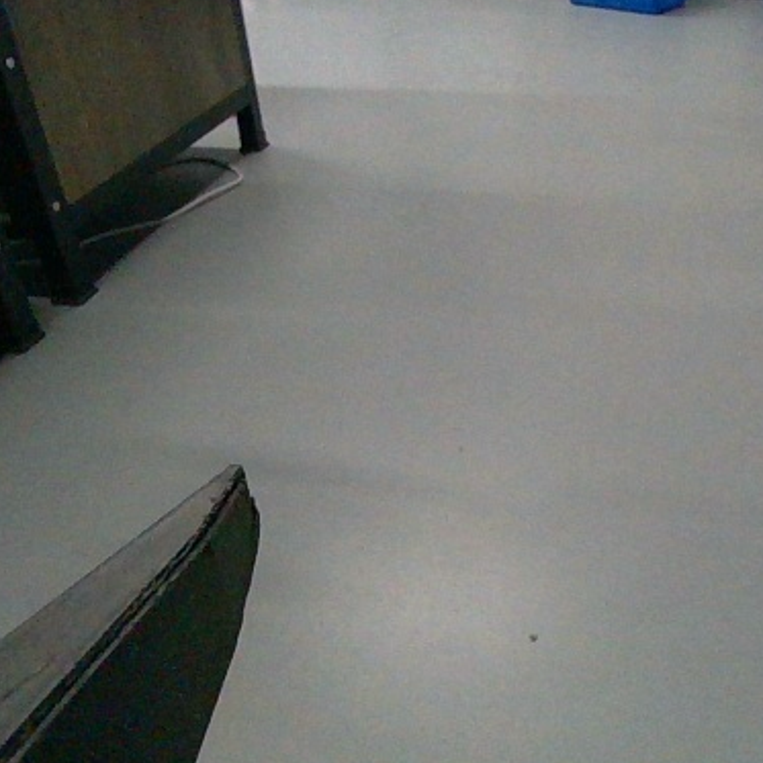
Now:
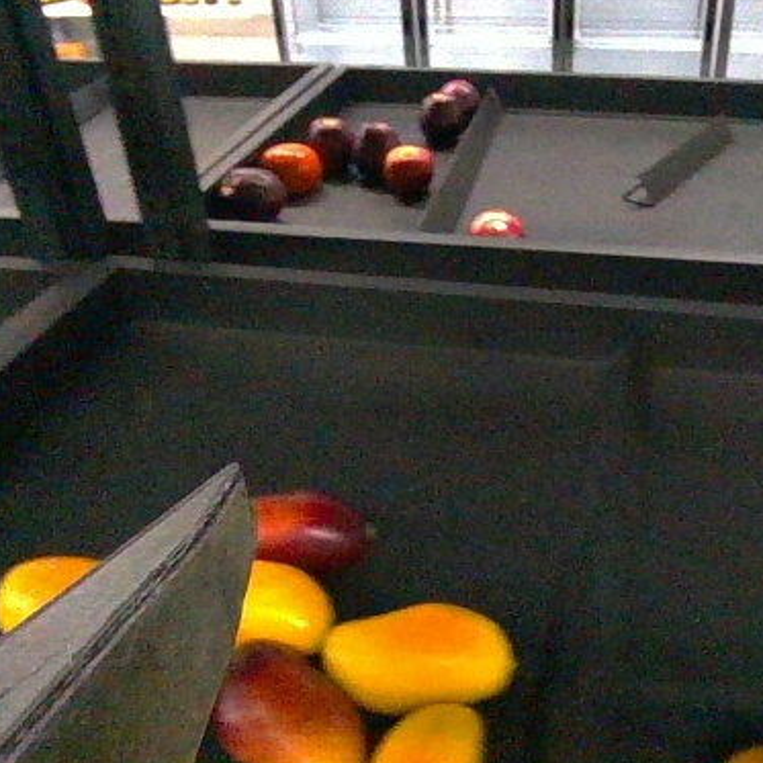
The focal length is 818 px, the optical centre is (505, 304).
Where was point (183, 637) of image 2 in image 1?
on the gripper
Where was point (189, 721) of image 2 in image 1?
on the gripper
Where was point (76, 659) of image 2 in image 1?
on the gripper
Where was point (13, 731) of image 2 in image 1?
on the gripper
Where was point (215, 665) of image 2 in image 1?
on the gripper
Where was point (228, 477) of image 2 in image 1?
on the gripper
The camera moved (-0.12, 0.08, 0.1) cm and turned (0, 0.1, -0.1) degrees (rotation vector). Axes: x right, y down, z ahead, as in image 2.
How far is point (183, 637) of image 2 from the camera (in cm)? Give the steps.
Match in image 1: it moves with the camera, so can't triangulate
Depth ≈ 8.1 cm
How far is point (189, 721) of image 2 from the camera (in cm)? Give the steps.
Match in image 1: it moves with the camera, so can't triangulate
Depth ≈ 8.4 cm
